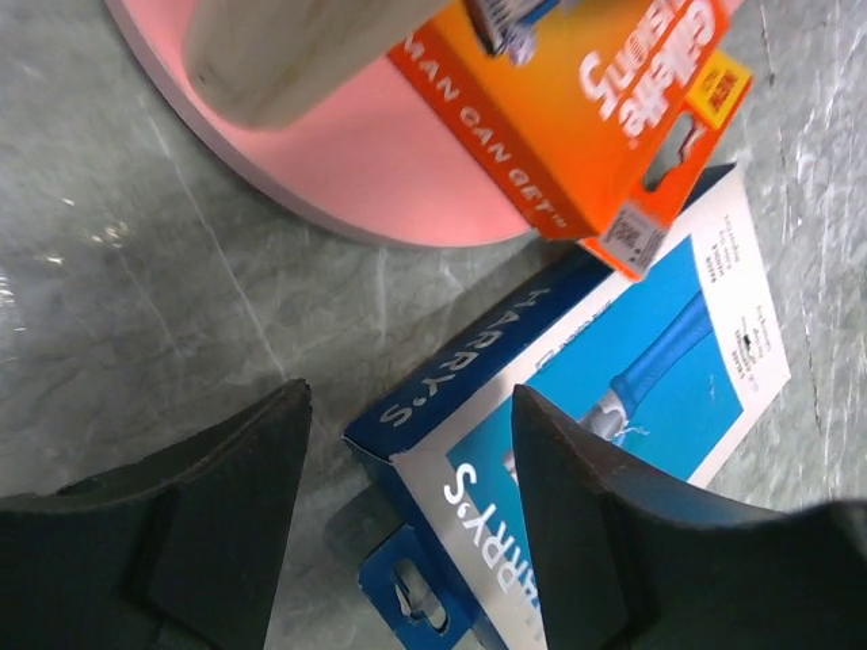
**Would nudging the camera leftward bring the wooden post at column 263, row 60 closer to the middle of the view?
A) yes
B) no**
A) yes

**Say someone nudges the wooden post at column 263, row 60 straight away from the middle of the picture. Would it slide left or right?
A) right
B) left**
B) left

**Pushed sideways the short way to the frame's border, which border does the box at column 594, row 107 hit, left or right?
A) right
B) left**
A) right

